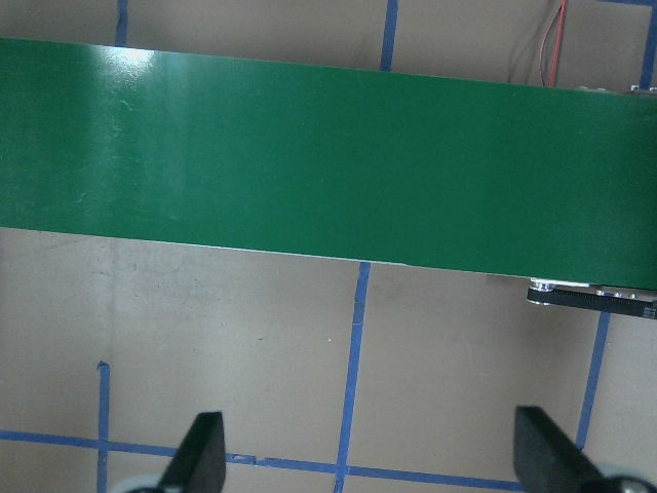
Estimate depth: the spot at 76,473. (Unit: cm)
49.4 cm
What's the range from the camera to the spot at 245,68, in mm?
365 mm
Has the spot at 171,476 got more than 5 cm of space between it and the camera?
yes
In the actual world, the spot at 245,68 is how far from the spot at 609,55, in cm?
32.5 cm
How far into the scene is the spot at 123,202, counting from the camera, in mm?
380 mm
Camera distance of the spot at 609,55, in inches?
16.9 in
